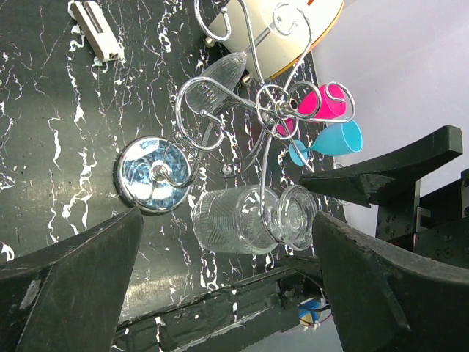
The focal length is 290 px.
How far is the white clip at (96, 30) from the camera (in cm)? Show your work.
True span ≈ 4.6 cm
Endpoints: (86, 37), (108, 23)
Span in pixels = √((108 - 86)² + (37 - 23)²) = 26 px
Depth = focal length · true span / span in pixels = 290 · 4.6 / 26 = 51.3 cm
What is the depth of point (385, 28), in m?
0.807
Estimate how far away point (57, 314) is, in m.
0.078
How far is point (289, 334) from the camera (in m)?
0.653
